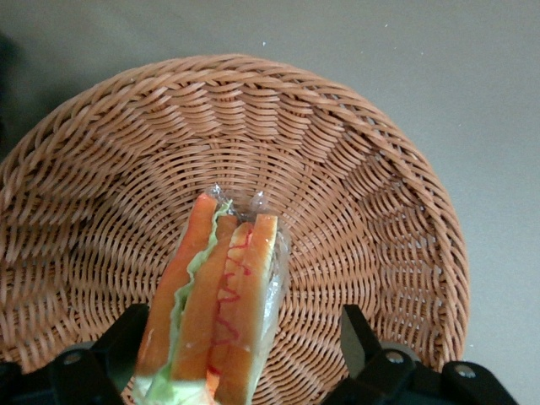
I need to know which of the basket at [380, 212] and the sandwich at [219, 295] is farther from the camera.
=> the basket
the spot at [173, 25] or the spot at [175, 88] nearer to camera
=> the spot at [175, 88]
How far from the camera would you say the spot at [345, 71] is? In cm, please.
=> approx. 23.2 cm
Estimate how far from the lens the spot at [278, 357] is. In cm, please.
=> approx. 23.5 cm
